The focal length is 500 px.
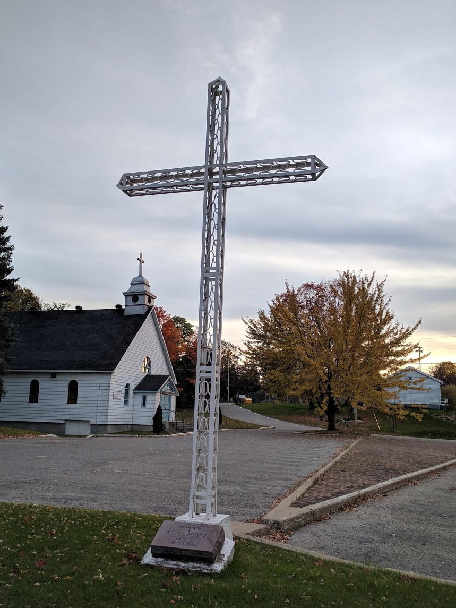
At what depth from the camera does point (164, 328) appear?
48.4m

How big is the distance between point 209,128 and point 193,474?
4115 mm

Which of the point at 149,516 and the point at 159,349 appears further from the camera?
the point at 159,349

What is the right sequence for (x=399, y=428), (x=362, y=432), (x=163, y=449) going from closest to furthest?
(x=163, y=449) < (x=362, y=432) < (x=399, y=428)

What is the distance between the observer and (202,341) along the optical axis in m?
5.65

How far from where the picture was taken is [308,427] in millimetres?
35622

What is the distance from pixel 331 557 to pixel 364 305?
19.9m

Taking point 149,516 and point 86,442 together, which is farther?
point 86,442

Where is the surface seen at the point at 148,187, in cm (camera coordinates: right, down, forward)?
(-101, -146, 638)

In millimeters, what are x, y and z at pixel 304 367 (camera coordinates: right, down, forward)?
(4109, 3417, 27109)

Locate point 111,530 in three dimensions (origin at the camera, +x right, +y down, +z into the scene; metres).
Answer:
(-1.38, 2.70, 5.85)

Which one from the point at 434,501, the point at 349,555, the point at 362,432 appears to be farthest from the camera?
the point at 362,432

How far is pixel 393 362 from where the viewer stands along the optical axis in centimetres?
2436

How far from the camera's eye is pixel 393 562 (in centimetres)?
561

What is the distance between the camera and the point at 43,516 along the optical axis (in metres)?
6.41

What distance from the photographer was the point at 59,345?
96.5 feet

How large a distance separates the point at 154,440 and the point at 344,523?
15708 millimetres

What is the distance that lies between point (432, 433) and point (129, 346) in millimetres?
18157

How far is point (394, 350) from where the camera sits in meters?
24.3

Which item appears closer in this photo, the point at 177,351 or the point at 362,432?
the point at 362,432

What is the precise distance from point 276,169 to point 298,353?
19.4 meters

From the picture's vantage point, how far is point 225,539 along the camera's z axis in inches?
206

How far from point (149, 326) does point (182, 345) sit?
70.2ft
